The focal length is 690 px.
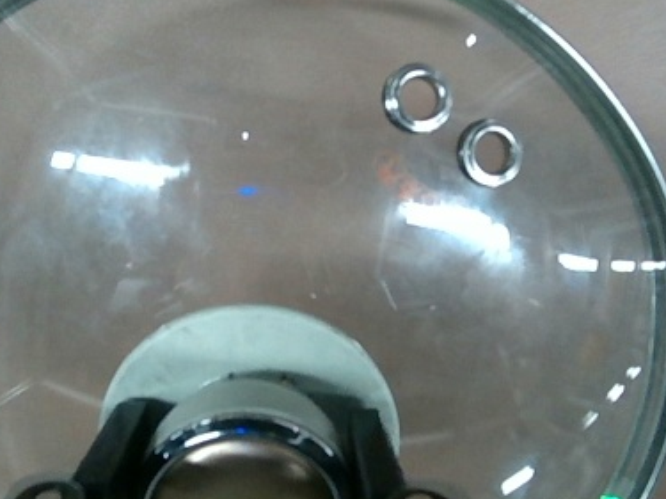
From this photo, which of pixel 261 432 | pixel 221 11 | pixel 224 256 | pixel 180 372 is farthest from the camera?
pixel 224 256

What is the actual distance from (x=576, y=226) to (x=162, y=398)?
0.145 meters

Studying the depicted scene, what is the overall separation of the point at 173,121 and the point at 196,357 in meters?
0.093

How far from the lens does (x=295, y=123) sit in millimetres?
229

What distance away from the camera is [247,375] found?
0.547 feet

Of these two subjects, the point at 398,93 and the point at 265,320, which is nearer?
the point at 265,320

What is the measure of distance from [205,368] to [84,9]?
0.121 metres

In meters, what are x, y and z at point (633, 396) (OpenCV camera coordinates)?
(0.098, 0.048, 0.235)

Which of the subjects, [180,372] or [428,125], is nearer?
[180,372]

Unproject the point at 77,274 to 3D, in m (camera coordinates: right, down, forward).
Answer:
(-0.089, 0.009, 0.234)

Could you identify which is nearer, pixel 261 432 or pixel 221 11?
pixel 261 432

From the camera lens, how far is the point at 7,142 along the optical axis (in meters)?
0.217

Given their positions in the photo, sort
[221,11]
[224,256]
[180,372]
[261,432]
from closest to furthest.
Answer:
1. [261,432]
2. [180,372]
3. [221,11]
4. [224,256]

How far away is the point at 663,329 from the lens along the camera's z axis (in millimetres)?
214

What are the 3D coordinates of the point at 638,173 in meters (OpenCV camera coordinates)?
(0.088, -0.022, 0.203)

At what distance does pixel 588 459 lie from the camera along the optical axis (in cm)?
24.0

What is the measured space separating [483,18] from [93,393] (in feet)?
0.591

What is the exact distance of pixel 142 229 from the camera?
9.21 inches

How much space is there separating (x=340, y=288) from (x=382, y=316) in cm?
1.8

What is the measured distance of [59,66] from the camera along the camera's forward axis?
0.213m

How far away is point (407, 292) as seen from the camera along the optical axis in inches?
9.59

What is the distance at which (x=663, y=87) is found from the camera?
0.246 m

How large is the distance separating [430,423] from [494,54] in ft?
0.420
